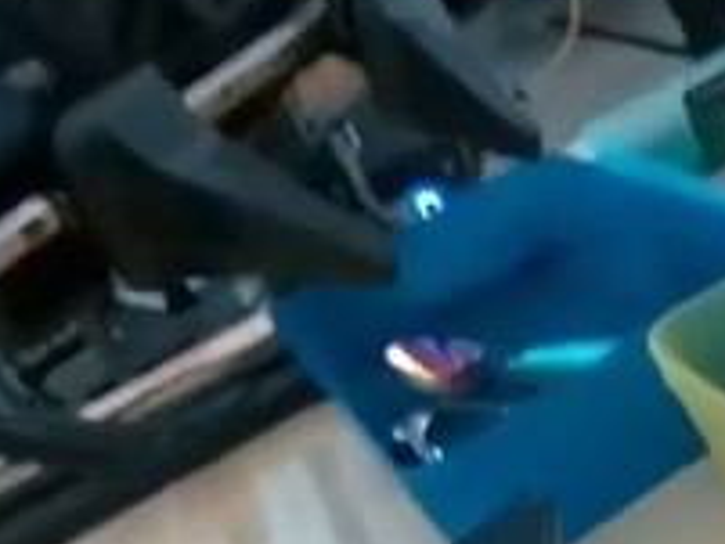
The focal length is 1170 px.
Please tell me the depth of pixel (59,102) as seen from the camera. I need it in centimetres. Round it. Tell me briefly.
From the viewpoint of this photo, pixel (59,102) is 31 centimetres away.

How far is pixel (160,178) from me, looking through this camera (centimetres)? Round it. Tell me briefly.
The camera is separated from pixel (160,178) by 29 centimetres.

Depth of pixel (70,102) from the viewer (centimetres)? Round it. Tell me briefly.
Relative to the camera, pixel (70,102) sits at a depth of 31 centimetres.

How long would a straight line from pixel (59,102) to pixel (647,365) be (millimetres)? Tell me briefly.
The straight-line distance between pixel (59,102) and pixel (647,365) is 234 millimetres.

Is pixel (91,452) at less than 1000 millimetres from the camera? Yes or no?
Yes

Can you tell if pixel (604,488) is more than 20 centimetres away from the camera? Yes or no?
Yes

